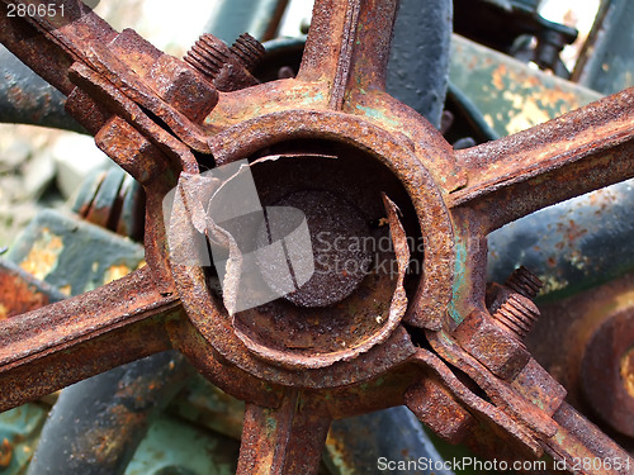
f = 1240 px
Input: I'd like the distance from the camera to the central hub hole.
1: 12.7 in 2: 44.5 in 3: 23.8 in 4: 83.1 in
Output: 3
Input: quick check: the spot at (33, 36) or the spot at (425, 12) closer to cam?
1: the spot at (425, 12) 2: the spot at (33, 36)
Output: 2
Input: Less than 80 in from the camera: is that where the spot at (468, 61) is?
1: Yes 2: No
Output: 1
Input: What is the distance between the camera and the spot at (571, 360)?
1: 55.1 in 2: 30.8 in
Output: 2
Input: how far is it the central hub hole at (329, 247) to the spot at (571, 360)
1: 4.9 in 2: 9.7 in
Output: 2
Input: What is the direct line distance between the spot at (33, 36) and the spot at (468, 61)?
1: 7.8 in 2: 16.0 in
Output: 2
